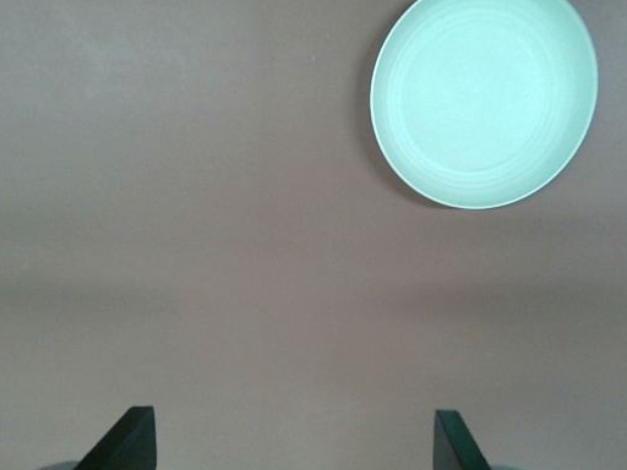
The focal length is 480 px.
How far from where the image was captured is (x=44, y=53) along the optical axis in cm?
49.7

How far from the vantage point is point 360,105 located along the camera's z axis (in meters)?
0.498

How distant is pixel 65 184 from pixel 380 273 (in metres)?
0.363

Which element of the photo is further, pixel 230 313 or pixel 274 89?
pixel 230 313

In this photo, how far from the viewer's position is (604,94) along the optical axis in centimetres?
47.9

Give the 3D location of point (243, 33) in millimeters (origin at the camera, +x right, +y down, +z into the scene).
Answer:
(-71, -203, 485)

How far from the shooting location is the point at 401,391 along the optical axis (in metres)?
0.572

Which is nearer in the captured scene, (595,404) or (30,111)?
(30,111)

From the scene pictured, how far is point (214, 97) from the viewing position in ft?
1.645

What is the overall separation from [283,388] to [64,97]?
16.11 inches

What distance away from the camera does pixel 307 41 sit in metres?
0.485

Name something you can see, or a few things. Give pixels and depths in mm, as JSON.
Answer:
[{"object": "pale green plate", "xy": [485, 88], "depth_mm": 480}]

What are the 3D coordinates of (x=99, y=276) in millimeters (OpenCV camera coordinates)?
(-248, 48, 555)

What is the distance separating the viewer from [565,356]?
1.802 ft

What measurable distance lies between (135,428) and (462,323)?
472 mm

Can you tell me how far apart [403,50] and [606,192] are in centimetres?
26.9

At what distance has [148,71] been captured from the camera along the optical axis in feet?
1.633

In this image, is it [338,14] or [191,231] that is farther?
[191,231]
